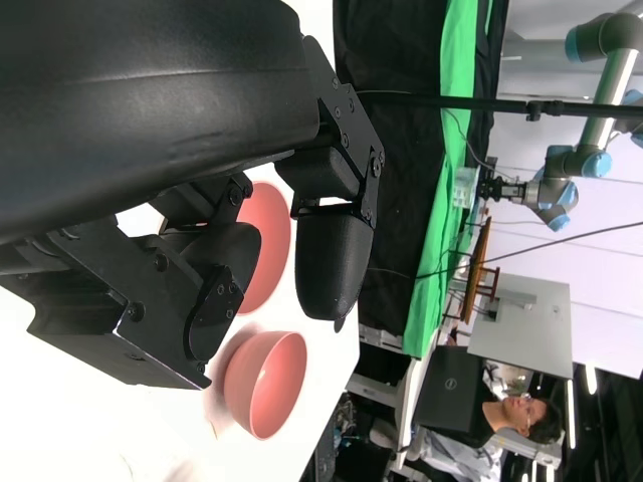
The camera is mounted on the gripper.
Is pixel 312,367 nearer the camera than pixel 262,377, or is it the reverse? pixel 262,377
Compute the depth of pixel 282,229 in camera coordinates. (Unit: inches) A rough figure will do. 16 inches
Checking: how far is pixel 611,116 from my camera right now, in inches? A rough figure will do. 31 inches
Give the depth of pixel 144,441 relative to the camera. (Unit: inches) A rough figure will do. 13 inches
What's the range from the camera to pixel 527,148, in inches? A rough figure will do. 76 inches
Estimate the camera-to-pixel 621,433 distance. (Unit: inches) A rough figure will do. 127 inches
